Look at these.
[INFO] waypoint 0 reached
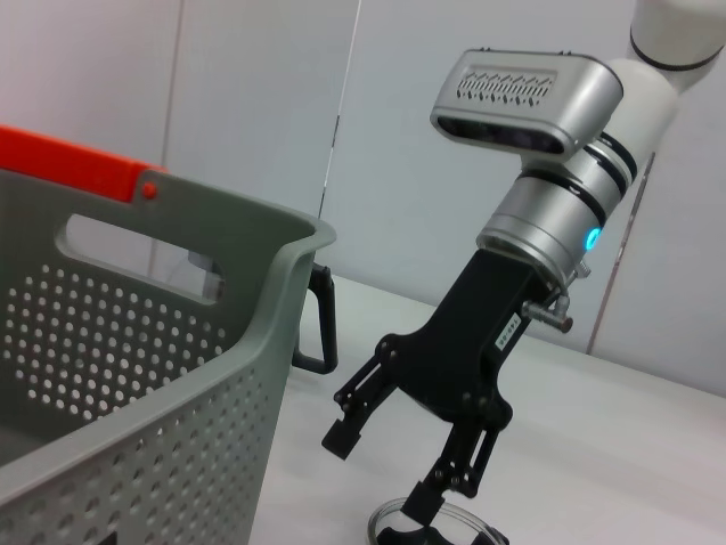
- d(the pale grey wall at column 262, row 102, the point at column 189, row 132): 0.131 m.
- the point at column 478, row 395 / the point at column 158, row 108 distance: 0.354 m.
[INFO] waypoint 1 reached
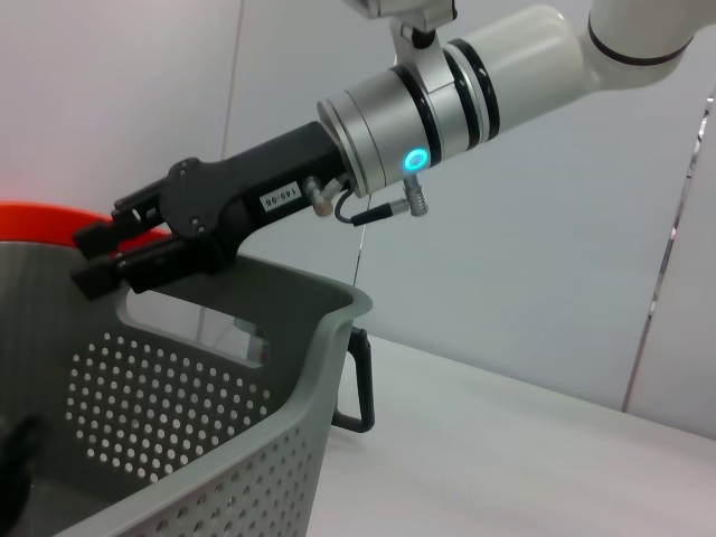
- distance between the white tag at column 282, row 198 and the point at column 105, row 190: 0.173 m.
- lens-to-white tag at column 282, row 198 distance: 0.381 m.
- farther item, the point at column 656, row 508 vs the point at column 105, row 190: The point at column 656, row 508.
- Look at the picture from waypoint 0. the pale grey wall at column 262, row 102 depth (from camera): 0.709 m.
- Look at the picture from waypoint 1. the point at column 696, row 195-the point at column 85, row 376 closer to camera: The point at column 85, row 376.
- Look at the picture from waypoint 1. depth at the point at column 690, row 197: 0.797 m.
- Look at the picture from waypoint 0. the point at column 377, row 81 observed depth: 0.890 m.
